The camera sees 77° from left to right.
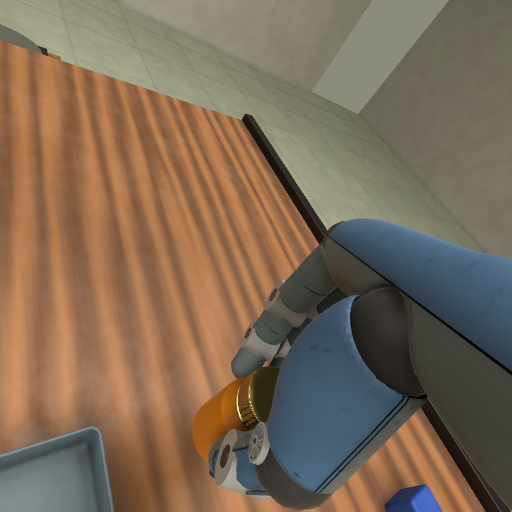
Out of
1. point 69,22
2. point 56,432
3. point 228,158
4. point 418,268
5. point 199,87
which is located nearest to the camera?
point 418,268

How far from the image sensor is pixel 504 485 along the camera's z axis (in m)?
0.071

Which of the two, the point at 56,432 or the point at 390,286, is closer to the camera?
the point at 390,286

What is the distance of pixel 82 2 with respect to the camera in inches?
119.93

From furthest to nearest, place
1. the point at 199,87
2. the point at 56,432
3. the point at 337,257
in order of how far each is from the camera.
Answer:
the point at 199,87 > the point at 56,432 > the point at 337,257

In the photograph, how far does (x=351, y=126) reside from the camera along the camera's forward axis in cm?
566.2

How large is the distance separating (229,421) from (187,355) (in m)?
0.218

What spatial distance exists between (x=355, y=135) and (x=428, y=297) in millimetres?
5901

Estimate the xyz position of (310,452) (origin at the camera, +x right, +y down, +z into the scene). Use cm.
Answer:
(2.0, 7.3, 12.0)

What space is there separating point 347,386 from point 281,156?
129.45 inches

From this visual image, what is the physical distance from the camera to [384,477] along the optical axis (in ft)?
1.551

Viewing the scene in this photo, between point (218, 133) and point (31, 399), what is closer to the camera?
point (31, 399)

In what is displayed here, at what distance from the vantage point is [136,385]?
0.375 metres

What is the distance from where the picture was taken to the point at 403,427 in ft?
1.824

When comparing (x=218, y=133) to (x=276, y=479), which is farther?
(x=218, y=133)

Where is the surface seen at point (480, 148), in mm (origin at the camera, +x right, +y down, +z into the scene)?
(3488, -1670, 5023)

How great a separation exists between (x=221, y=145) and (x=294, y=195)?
233 millimetres

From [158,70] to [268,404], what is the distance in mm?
3427

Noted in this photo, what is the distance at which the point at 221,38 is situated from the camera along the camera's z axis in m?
4.216

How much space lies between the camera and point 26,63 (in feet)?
2.104

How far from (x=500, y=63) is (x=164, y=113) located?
6.123 meters

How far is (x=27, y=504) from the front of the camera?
27.0cm

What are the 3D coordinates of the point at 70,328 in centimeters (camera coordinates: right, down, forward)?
(-21.6, 8.4, 37.6)
